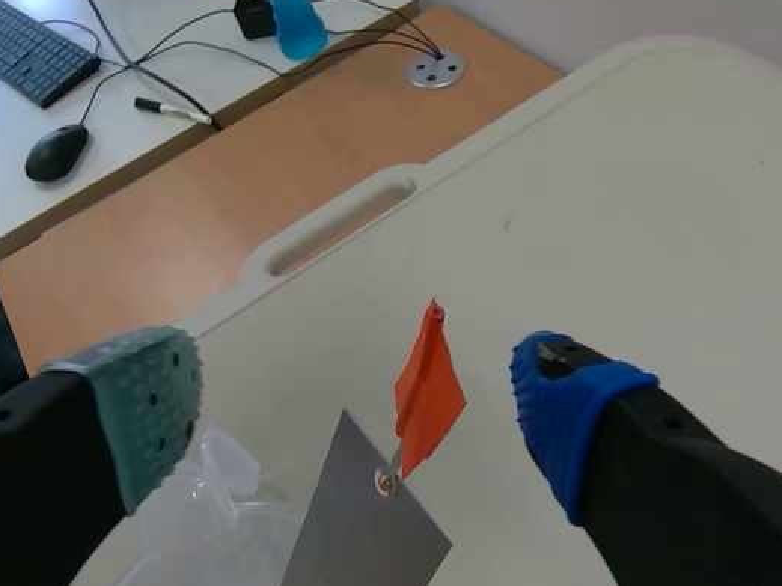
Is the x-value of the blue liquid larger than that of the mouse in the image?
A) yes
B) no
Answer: A) yes
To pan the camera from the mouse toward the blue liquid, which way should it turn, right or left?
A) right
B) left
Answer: A) right
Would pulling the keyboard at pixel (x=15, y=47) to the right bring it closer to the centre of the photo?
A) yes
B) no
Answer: A) yes
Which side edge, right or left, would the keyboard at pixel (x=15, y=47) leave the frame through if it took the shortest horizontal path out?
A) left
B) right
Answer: A) left
